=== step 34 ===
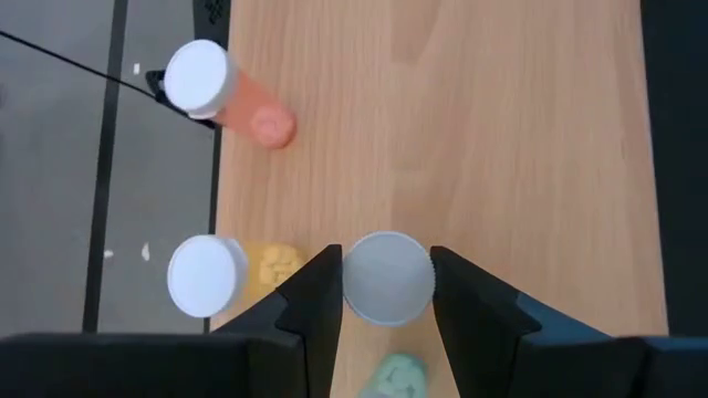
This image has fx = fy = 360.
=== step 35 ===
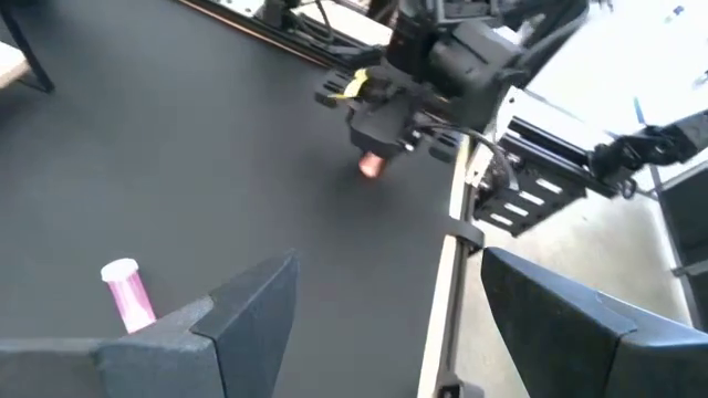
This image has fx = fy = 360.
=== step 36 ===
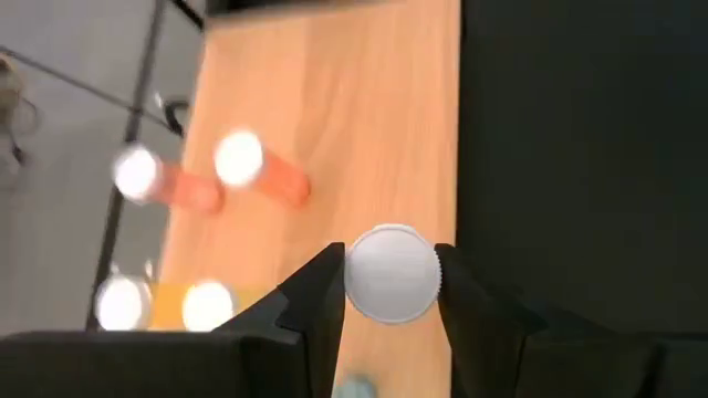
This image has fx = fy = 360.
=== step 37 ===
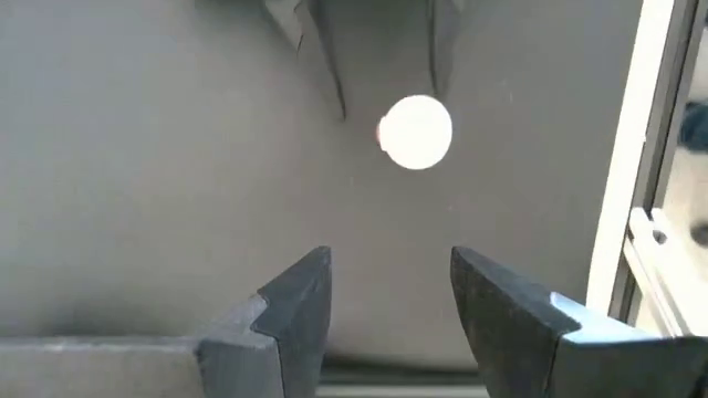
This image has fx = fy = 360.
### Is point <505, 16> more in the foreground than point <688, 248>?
Yes.

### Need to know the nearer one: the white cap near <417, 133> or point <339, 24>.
The white cap near <417, 133>.

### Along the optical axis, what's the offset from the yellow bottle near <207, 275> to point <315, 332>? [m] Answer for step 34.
-0.047m.

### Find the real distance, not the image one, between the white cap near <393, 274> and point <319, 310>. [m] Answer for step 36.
0.031m.

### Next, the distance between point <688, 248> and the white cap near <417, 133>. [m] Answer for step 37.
0.210m.

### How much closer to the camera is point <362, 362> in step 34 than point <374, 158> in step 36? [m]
0.070m.

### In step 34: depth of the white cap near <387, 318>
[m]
0.097m.

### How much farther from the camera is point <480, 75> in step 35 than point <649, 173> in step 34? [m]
0.153m.

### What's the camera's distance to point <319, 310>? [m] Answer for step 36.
0.070m.

